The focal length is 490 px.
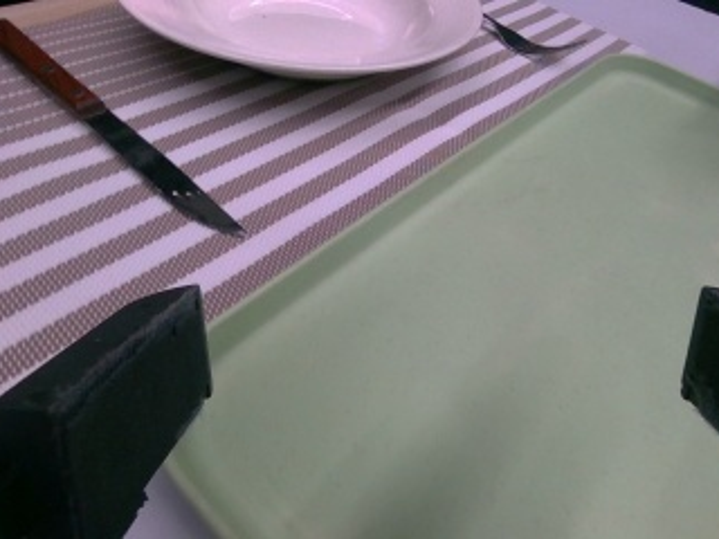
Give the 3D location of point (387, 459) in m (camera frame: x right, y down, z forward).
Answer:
(0.009, 0.057, 0.147)

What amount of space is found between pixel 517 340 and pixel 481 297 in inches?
0.87

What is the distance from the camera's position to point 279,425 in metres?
0.152

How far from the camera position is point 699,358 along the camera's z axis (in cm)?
7.9

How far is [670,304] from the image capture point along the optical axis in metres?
0.194

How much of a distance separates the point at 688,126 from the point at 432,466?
0.917 ft

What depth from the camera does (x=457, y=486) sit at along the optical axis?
0.467 ft

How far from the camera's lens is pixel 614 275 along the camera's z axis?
0.663ft

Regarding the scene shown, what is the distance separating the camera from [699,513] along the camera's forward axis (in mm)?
140

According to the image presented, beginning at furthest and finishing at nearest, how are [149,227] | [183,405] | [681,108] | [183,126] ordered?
1. [681,108]
2. [183,126]
3. [149,227]
4. [183,405]

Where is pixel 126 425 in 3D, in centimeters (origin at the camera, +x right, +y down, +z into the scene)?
(-3.0, 2.0, 6.5)

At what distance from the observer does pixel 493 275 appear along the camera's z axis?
0.197 metres

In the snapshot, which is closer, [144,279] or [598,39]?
[144,279]

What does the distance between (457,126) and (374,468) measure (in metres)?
0.194

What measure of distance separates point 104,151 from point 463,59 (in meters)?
0.228

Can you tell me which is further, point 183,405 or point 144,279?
point 144,279

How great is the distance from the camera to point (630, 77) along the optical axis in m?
0.326

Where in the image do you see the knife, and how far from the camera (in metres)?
(106, 124), 0.237 metres
